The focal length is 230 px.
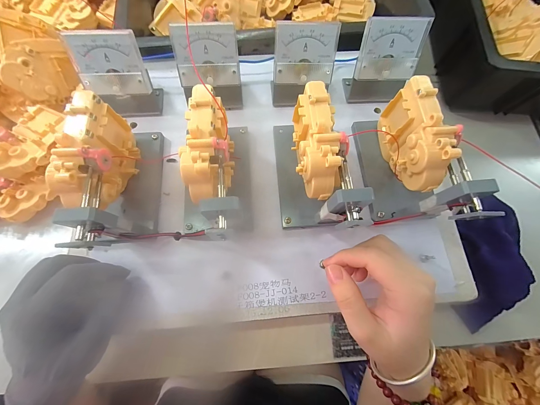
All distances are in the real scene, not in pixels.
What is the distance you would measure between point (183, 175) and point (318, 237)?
145 mm

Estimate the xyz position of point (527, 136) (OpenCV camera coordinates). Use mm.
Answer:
(413, -106, 373)

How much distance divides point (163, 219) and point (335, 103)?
248 millimetres

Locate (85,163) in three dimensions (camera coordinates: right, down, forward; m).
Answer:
(-0.142, -0.030, 0.179)

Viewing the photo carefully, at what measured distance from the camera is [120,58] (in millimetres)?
232

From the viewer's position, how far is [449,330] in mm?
363

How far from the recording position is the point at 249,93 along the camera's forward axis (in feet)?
0.967

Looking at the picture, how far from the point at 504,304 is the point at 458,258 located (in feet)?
0.408

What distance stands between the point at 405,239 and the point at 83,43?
373mm

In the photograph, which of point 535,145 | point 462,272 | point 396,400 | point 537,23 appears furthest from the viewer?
point 535,145

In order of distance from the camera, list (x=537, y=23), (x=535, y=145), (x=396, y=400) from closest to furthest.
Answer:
(x=396, y=400) < (x=537, y=23) < (x=535, y=145)

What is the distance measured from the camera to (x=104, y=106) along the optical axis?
7.91 inches

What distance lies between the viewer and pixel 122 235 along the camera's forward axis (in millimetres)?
209

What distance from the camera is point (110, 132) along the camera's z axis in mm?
207

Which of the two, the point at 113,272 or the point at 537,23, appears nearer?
the point at 113,272

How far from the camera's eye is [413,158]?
200 mm

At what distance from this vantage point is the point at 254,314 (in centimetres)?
22.0

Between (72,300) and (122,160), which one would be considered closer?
(72,300)

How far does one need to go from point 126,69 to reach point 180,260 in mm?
202

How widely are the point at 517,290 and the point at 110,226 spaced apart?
445mm

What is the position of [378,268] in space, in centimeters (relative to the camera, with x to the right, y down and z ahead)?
(8.0, 4.9, 17.2)

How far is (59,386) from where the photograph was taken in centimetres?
18.4

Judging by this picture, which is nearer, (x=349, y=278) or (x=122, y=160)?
(x=349, y=278)
